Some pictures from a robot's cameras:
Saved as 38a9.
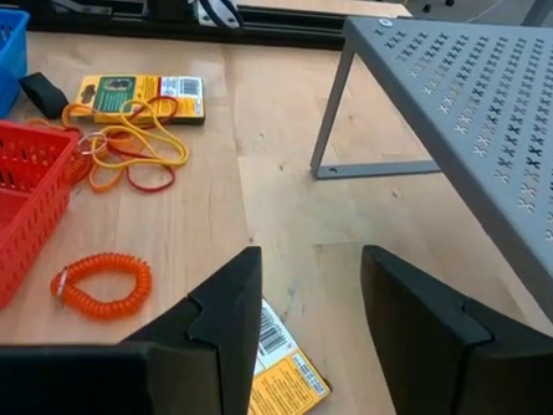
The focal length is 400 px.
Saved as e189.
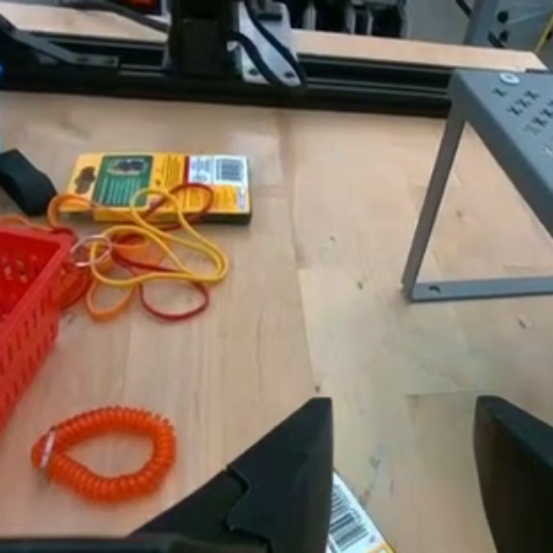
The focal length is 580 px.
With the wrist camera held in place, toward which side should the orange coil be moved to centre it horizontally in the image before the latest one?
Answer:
right
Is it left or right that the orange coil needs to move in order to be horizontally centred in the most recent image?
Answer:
right
